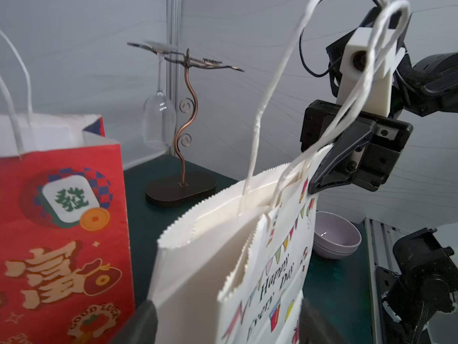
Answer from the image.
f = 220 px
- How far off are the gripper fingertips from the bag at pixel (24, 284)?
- 22.6 centimetres
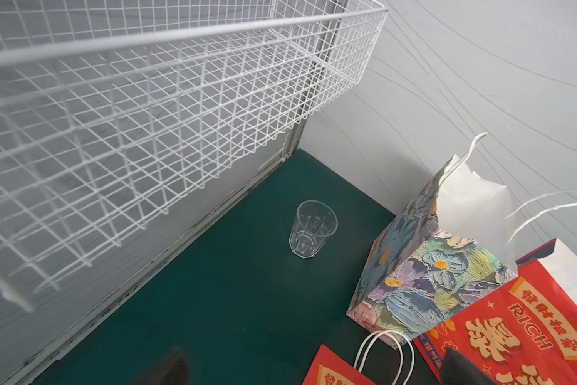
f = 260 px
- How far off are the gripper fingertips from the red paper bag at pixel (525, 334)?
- 39.8 centimetres
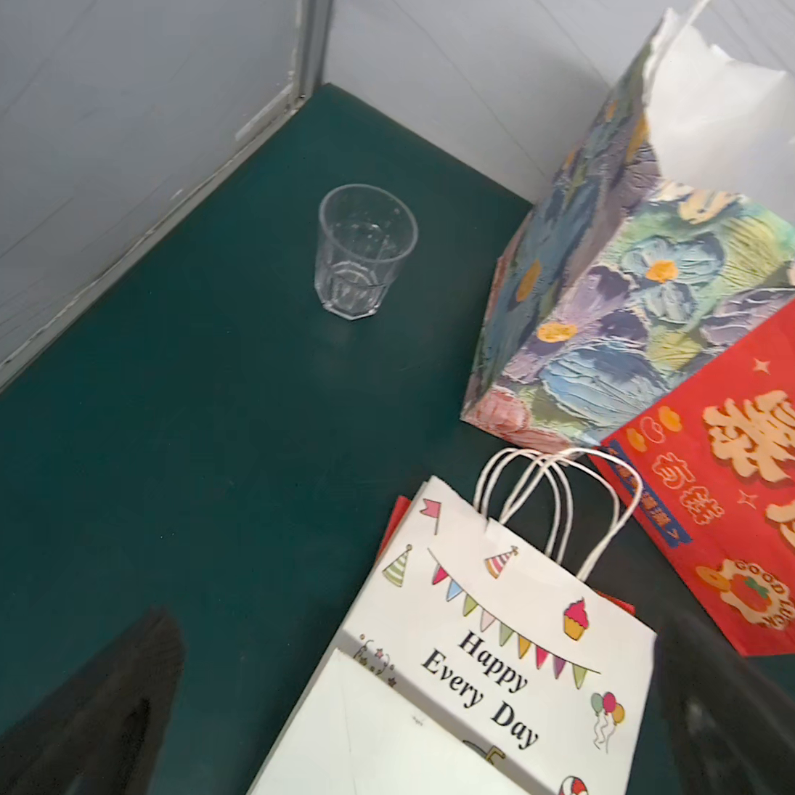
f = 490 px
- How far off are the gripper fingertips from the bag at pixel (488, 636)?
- 27.7 centimetres
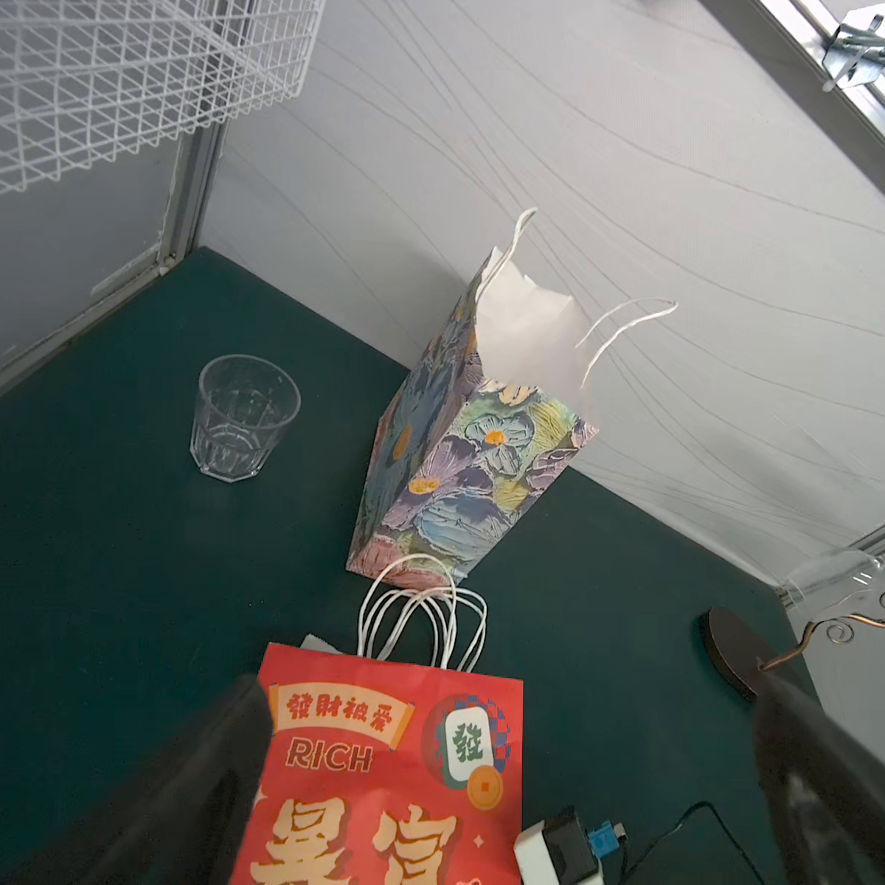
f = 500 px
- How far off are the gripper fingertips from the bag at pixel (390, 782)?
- 33.7 centimetres
